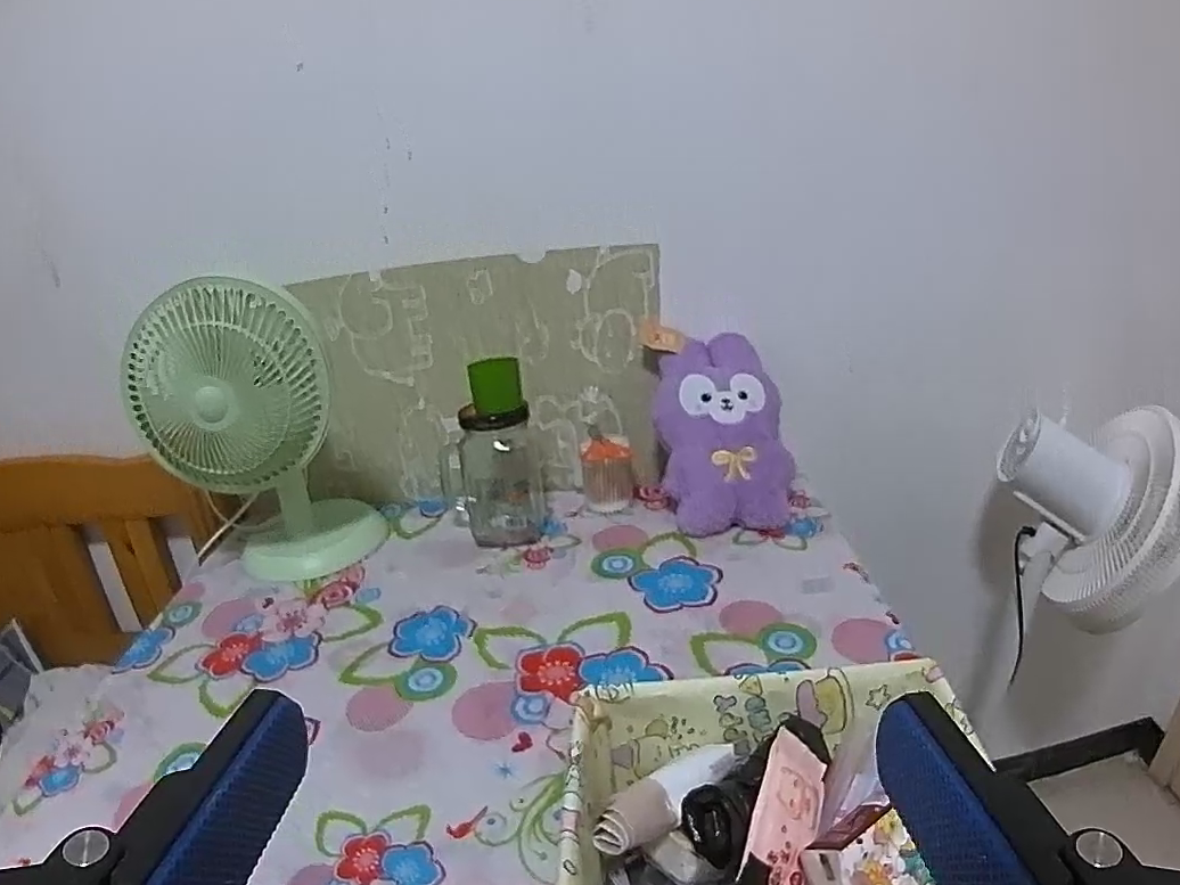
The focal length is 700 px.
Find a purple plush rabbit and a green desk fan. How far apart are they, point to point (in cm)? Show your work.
Purple plush rabbit: at (724, 437), depth: about 69.6 cm
Green desk fan: at (232, 415), depth: about 56.7 cm
Gap in the image plane: about 45.5 cm
Depth gap = 69.6 - 56.7 = 12.9 cm
Total distance = sqrt(gap in the image plane^2 + depth gap^2) = sqrt(45.5^2 + 12.9^2) = 47.3 cm
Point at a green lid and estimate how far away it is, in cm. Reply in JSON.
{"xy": [496, 385], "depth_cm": 66.4}
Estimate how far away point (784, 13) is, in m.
0.624
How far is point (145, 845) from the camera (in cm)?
6.6
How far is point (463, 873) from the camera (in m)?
0.353
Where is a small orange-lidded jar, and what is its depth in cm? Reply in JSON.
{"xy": [608, 472], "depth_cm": 74.9}
